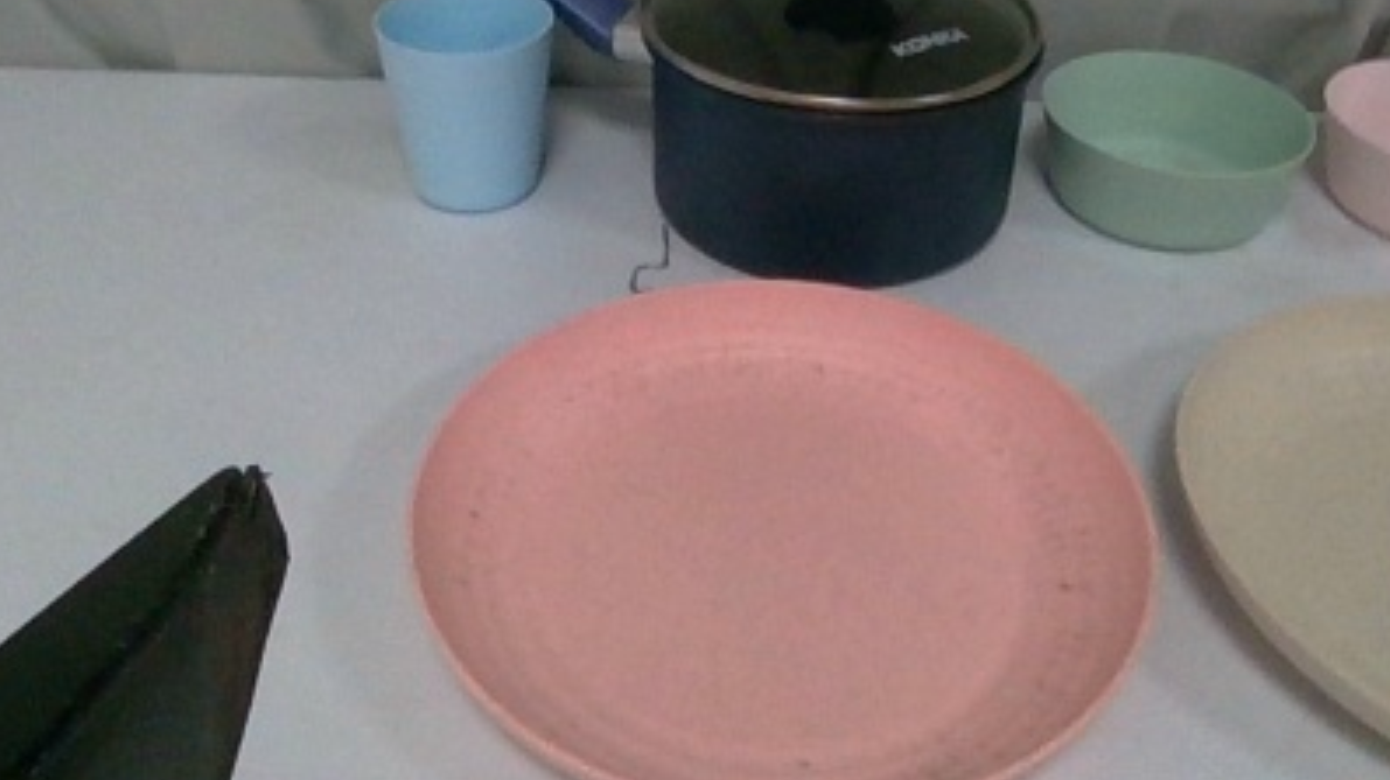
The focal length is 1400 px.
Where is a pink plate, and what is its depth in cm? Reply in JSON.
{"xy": [782, 554], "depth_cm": 44.6}
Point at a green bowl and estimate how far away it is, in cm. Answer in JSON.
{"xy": [1202, 141], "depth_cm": 66.6}
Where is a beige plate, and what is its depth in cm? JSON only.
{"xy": [1318, 428], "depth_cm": 49.8}
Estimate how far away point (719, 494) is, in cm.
46.9
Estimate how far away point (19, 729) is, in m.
0.072
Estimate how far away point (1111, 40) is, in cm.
68.8
